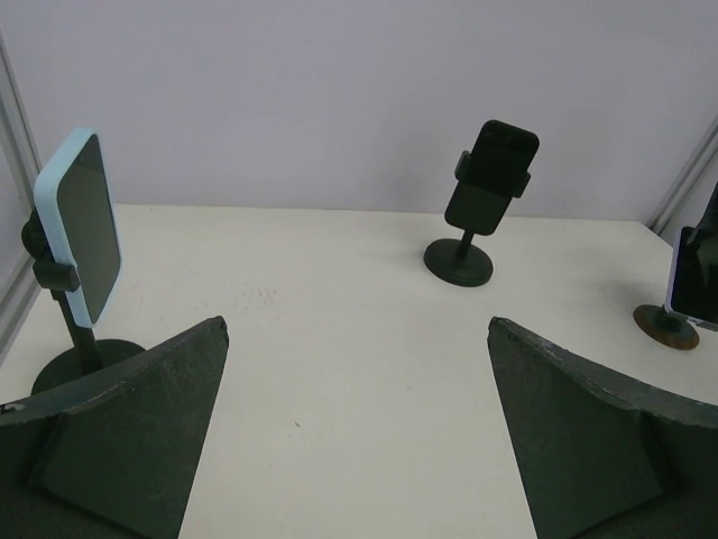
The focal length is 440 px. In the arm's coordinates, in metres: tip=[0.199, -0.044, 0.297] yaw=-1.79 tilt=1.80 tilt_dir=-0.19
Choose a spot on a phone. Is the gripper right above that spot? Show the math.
Phone: at (73, 202)
Where the gripper would land: below the image
Offset right in the image ≈ -0.179 m
Offset up in the image ≈ 0.146 m
Image right, in the arm's axes = (cos(yaw), sin(yaw)) = (cos(-1.79), sin(-1.79)) = (-0.217, -0.976)
Image up, in the arm's axes = (-sin(yaw), cos(yaw)) = (0.976, -0.217)
Move = offset right × image right + offset up × image up = -0.179 × (-0.217, -0.976) + 0.146 × (0.976, -0.217) = (0.181, 0.143) m
Goal = tip + move = (0.199, -0.044) + (0.181, 0.143) = (0.380, 0.099) m
Length of the move = √(0.181² + 0.143²) = 0.231 m
Lined up (within 0.02 m)? 0.231 ≥ 0.02, so no
